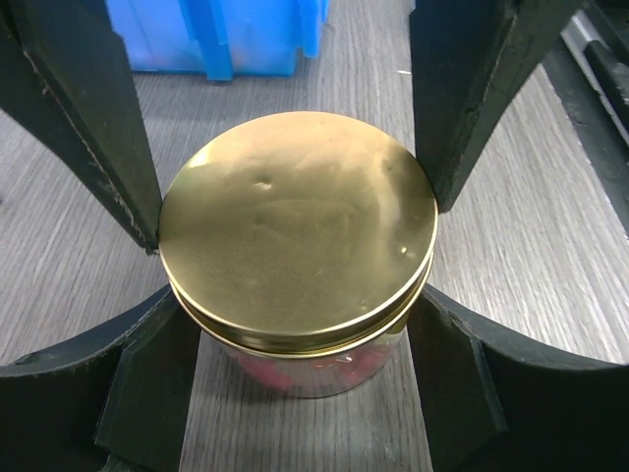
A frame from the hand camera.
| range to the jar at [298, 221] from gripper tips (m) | 0.048 |
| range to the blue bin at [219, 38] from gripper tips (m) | 0.168 |
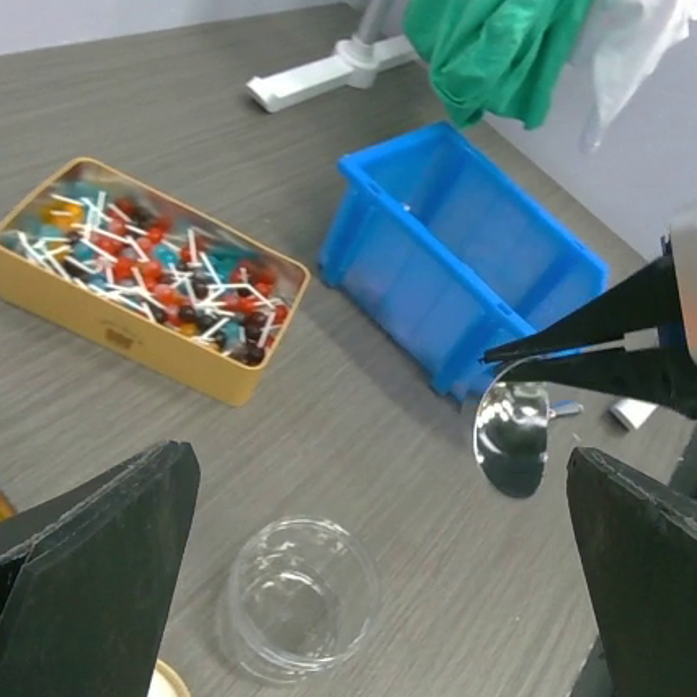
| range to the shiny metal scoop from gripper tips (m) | 0.161 |
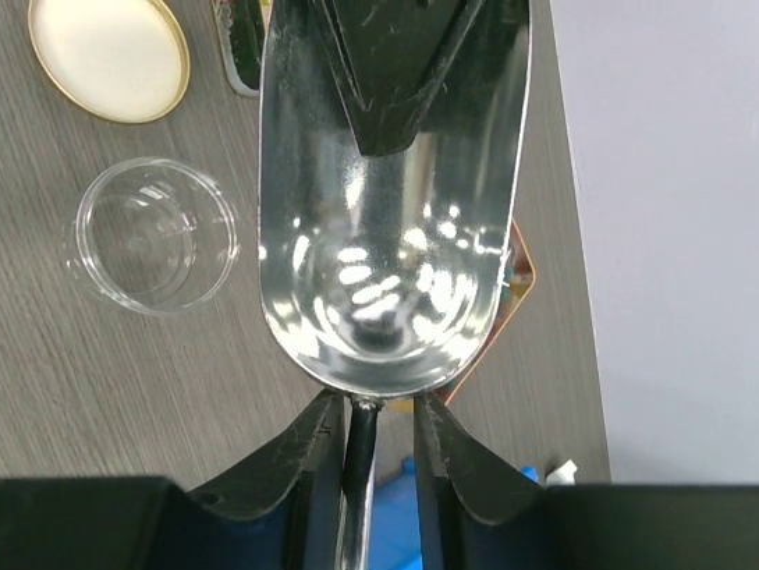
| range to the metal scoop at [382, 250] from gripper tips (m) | 0.042 |
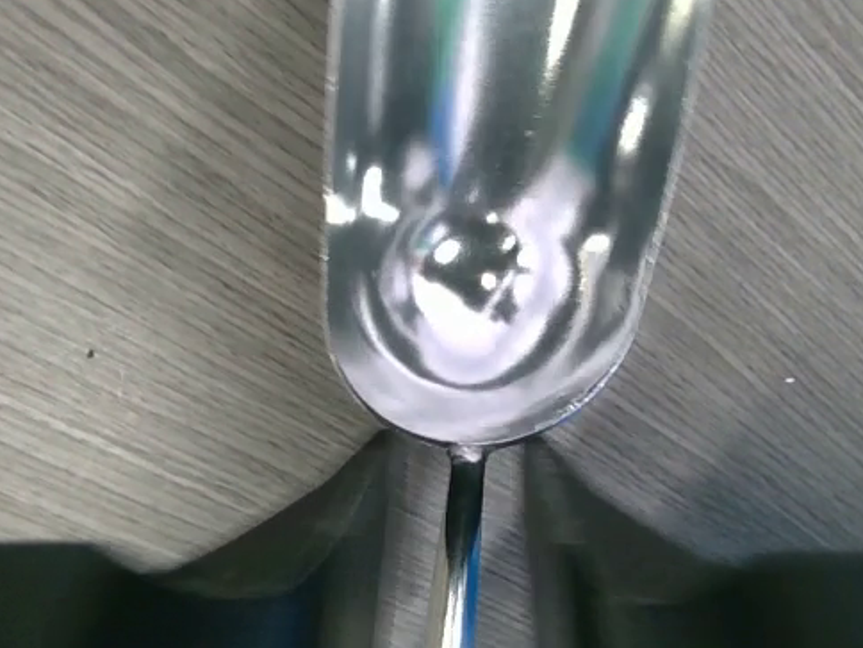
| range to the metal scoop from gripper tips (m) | 0.075 |
